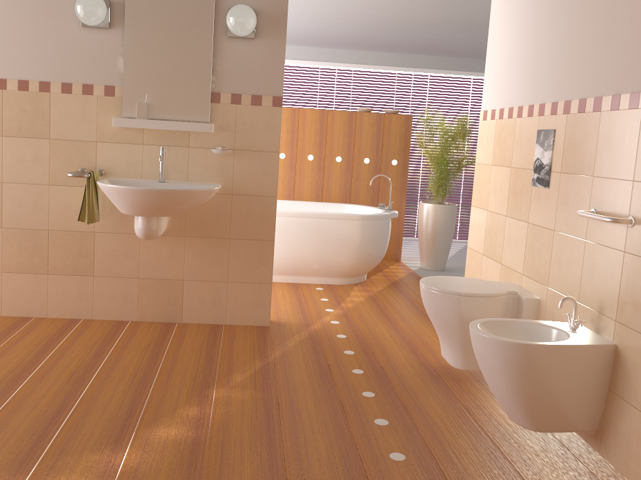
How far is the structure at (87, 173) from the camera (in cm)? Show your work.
Edge pixels: (67, 172), (103, 174)
Physical size ≈ 20.1 cm
Size in pixels = √((103 - 67)² + (174 - 172)²) = 36 px
Focal length ≈ 610 px
Depth = focal length × physical size / size in pixels = 610 × 20.1 / 36 = 340.6 cm
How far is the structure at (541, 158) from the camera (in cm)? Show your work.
Edge pixels: (546, 129), (540, 187)
Physical size ≈ 27.9 cm
Size in pixels = √((546 - 540)² + (187 - 129)²) = 58 px
Depth = focal length × physical size / size in pixels = 610 × 27.9 / 58 = 293.4 cm
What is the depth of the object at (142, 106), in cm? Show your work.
Edge pixels: (145, 93), (145, 119)
Physical size ≈ 14.5 cm
Size in pixels = 119 - 93 = 26 px
Depth = focal length × physical size / size in pixels = 610 × 14.5 / 26 = 340.2 cm
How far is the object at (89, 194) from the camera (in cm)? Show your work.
Edge pixels: (98, 172), (87, 224)
Physical size ≈ 29.7 cm
Size in pixels = √((98 - 87)² + (224 - 172)²) = 53 px
Depth = focal length × physical size / size in pixels = 610 × 29.7 / 53 = 341.8 cm
